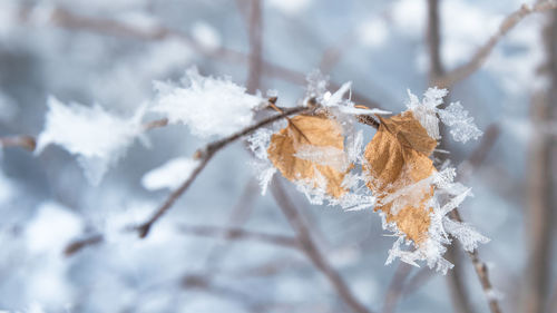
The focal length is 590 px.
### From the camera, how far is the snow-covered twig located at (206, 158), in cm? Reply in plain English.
The depth of the snow-covered twig located at (206, 158) is 15.8 cm.

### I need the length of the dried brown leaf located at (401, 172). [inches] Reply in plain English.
The real-world length of the dried brown leaf located at (401, 172) comes to approximately 1.4 in.

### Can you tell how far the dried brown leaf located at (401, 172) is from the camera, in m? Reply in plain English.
The distance between the lens and the dried brown leaf located at (401, 172) is 0.169 m.

